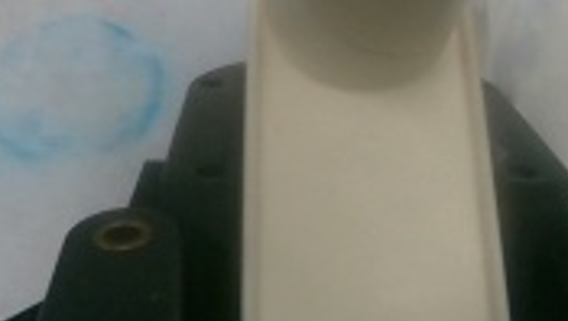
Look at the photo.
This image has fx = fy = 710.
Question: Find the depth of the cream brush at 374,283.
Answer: 3.0 inches

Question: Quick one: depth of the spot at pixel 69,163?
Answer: 7.2 inches

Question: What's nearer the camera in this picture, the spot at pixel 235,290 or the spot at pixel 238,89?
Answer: the spot at pixel 235,290

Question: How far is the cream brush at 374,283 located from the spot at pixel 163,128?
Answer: 4.7 inches

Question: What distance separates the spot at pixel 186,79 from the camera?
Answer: 7.5 inches

